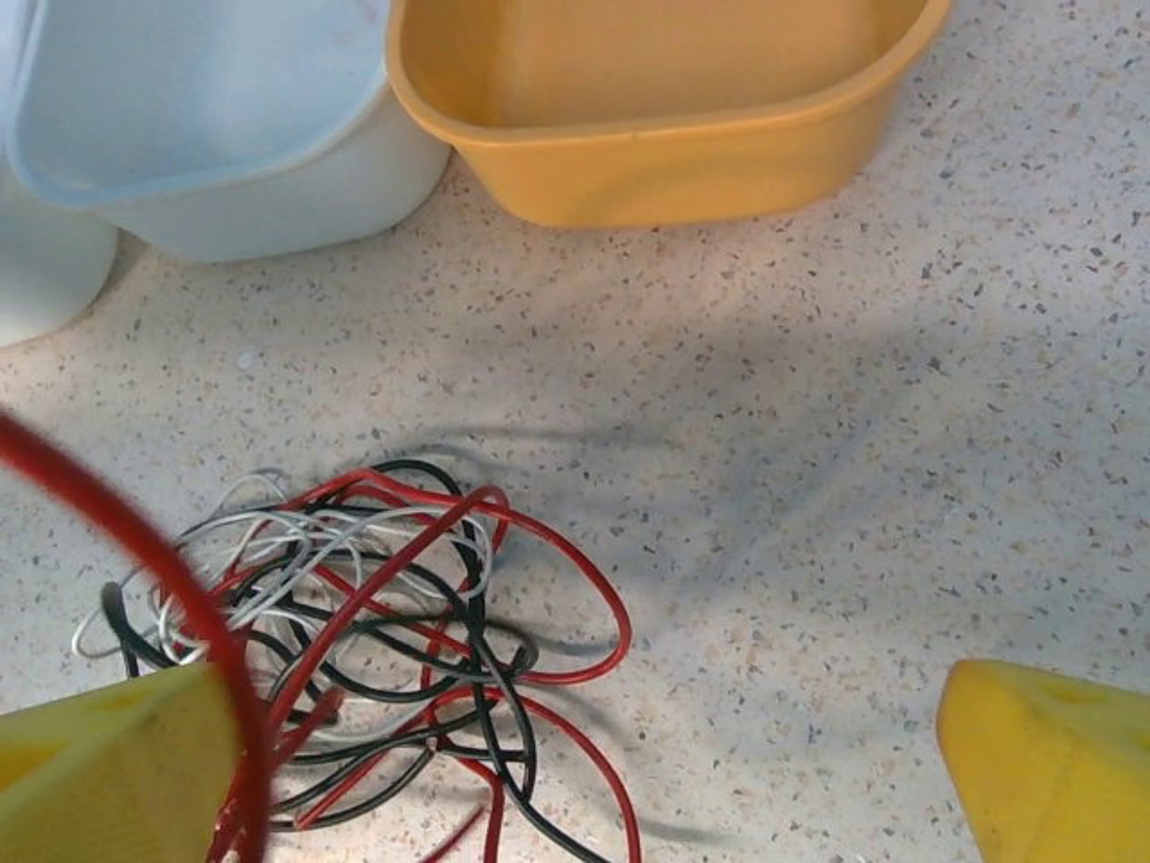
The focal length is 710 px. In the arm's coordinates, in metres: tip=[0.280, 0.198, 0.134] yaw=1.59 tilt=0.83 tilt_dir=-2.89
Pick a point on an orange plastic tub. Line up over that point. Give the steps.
Orange plastic tub: pixel (577, 106)
Going straight down, the gripper lands at: (691, 693)
Error right in the image ≈ -0.028 m
Error up in the image ≈ 0.214 m
Image right, in the arm's axes = (cos(yaw), sin(yaw)) = (cos(1.59), sin(1.59)) = (-0.019, 1.000)
Image up, in the arm's axes = (-sin(yaw), cos(yaw)) = (-1.000, -0.019)
Move = error right · image right + error up · image up = -0.028 · (-0.019, 1.000) + 0.214 · (-1.000, -0.019) = (-0.213, -0.032) m
New position = tip + move = (0.280, 0.198) + (-0.213, -0.032) = (0.067, 0.166) m
Length of the move = √((-0.213)² + (-0.032)²) = 0.215 m
Lined up already (within 0.02 m)? 0.215 ≥ 0.02, so no
